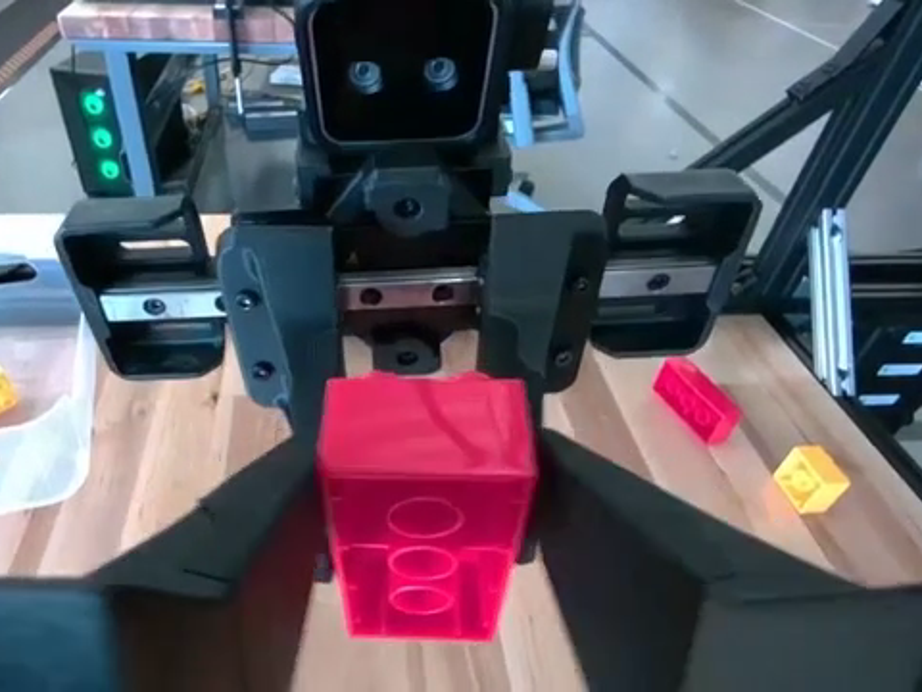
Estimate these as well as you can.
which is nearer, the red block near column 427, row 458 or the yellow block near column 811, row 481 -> red block
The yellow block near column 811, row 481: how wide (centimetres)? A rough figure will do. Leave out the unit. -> 4
